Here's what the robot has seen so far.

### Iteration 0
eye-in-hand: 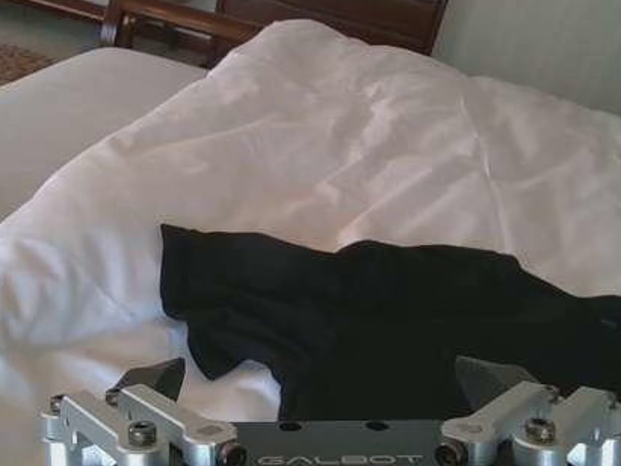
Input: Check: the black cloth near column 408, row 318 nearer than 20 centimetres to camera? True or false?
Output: false
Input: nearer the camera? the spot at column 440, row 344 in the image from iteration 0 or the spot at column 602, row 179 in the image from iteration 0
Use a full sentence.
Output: The spot at column 440, row 344 in the image from iteration 0 is the nearer one.
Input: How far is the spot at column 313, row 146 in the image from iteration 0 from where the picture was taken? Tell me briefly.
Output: About 80.8 centimetres.

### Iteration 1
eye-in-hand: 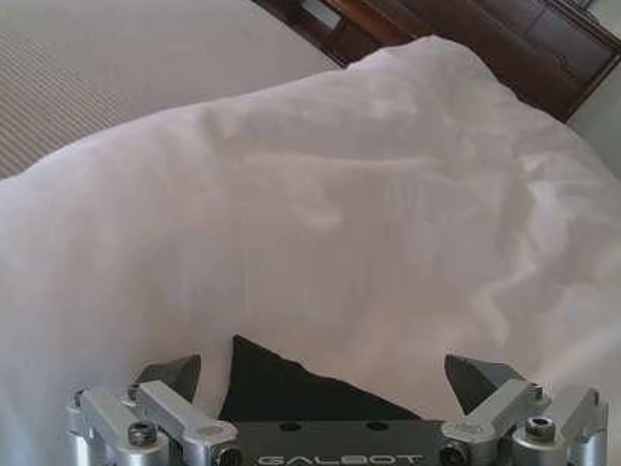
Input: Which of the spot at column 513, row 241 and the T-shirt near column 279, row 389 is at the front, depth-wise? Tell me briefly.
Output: the T-shirt near column 279, row 389
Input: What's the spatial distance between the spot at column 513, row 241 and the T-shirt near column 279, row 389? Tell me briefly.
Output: 40.5 centimetres or so.
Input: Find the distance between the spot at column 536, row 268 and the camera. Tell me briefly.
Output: That's 55.6 centimetres.
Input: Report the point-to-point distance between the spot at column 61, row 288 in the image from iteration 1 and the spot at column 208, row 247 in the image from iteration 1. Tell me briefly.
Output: Just about 7.8 centimetres.
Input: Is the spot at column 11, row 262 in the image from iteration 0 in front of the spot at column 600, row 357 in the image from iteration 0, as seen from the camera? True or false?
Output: true

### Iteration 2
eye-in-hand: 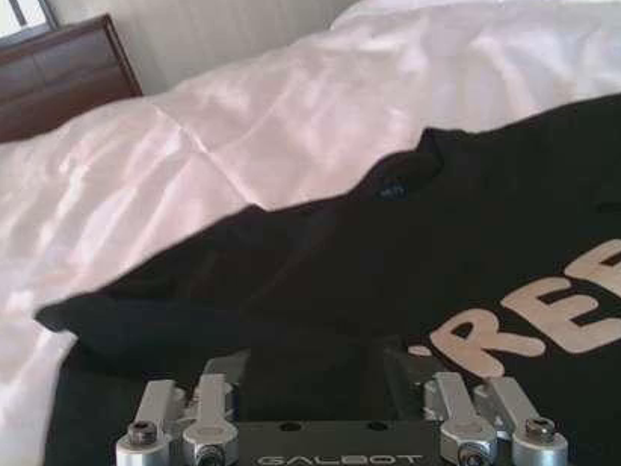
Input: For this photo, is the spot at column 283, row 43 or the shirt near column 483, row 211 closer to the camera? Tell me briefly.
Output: The shirt near column 483, row 211 is nearer.
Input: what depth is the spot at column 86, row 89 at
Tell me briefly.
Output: About 282.4 centimetres from the camera.
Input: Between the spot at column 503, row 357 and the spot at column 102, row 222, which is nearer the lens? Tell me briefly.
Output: The spot at column 503, row 357, it seems.
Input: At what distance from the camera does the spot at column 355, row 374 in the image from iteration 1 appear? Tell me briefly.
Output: 28.4 centimetres, roughly.

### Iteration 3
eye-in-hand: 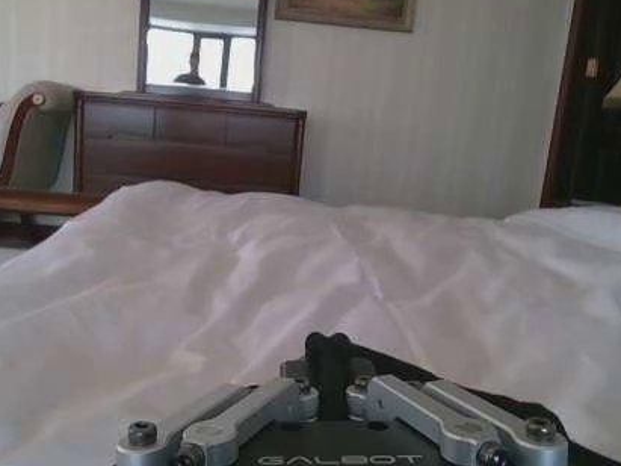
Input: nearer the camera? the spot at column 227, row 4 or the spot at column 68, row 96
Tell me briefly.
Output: The spot at column 68, row 96, I think.

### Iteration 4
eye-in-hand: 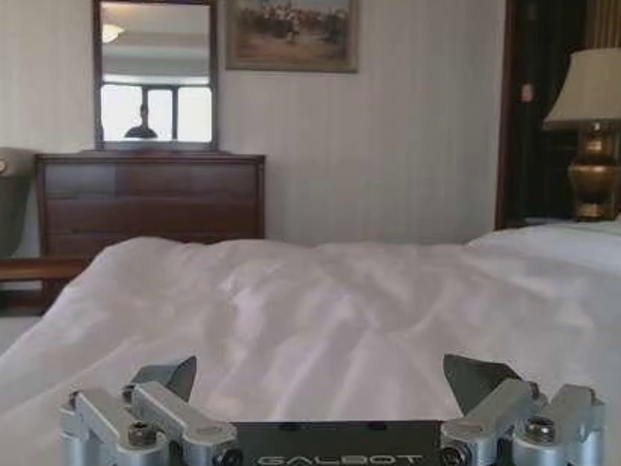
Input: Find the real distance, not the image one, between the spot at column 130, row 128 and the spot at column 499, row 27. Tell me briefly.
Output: Roughly 238.9 centimetres.
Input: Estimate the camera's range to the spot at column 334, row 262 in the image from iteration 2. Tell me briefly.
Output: About 35.1 centimetres from the camera.

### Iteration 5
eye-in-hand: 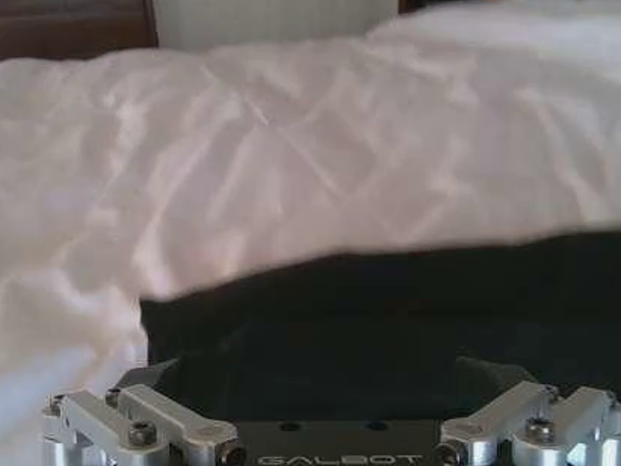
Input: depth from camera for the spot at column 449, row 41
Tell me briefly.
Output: About 142.9 centimetres.
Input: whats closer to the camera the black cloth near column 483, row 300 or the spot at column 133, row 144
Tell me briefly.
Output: Looks like the black cloth near column 483, row 300.
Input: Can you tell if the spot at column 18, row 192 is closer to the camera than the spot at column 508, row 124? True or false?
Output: true
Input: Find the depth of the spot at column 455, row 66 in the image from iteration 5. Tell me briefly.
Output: I'd estimate 104.7 centimetres.
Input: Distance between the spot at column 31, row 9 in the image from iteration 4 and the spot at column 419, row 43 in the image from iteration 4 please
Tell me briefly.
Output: 229.5 centimetres or so.
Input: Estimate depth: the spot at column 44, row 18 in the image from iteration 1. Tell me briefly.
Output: The depth is 77.6 centimetres.
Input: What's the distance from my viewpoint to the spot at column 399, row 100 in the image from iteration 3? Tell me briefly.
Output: Somewhere near 358.9 centimetres.
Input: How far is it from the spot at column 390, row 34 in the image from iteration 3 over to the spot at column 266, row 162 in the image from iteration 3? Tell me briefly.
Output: roughly 114.9 centimetres
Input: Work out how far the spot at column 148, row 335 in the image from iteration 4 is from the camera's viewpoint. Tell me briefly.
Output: Approximately 74.6 centimetres.
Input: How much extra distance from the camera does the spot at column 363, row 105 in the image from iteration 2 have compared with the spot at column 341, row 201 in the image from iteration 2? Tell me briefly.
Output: Around 26.9 centimetres, I think.
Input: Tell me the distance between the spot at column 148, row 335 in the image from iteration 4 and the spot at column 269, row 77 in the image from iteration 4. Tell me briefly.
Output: I'd say 302.9 centimetres.
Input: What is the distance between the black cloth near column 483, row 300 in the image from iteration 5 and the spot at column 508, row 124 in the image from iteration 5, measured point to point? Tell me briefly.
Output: The distance is about 47.4 centimetres.
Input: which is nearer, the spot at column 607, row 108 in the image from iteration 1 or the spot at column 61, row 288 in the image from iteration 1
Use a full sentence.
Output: The spot at column 61, row 288 in the image from iteration 1 sits closer.
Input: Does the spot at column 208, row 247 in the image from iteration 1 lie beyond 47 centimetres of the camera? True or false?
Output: false
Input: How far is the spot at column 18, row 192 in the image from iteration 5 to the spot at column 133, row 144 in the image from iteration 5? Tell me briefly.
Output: Roughly 17.6 centimetres.
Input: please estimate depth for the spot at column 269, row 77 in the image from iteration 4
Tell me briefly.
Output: Estimated at 358.3 centimetres.
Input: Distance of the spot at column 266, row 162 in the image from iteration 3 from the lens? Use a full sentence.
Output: The camera is 307.3 centimetres from the spot at column 266, row 162 in the image from iteration 3.
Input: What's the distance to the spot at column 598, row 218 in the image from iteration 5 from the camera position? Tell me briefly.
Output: Estimated at 49.9 centimetres.
